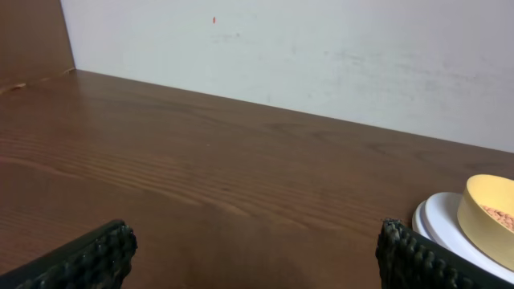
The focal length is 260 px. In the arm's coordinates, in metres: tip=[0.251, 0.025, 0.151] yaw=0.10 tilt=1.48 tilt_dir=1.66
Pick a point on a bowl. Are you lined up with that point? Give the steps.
Bowl: at (490, 189)
Spot straight below the gripper: below the picture
Gap right in the picture ≈ 0.300 m
Gap up in the picture ≈ 0.180 m
Picture right, in the arm's axes = (cos(yaw), sin(yaw)) = (cos(0.10), sin(0.10)) = (0.995, 0.100)
Picture up, in the arm's axes = (-sin(yaw), cos(yaw)) = (-0.100, 0.995)
Move = gap right · picture right + gap up · picture up = 0.300 · (0.995, 0.100) + 0.180 · (-0.100, 0.995) = (0.280, 0.209) m
New position = tip + move = (0.251, 0.025) + (0.280, 0.209) = (0.531, 0.234) m
Length of the move = √(0.280² + 0.209²) = 0.349 m
Lined up (within 0.02 m)? 0.349 ≥ 0.02, so no
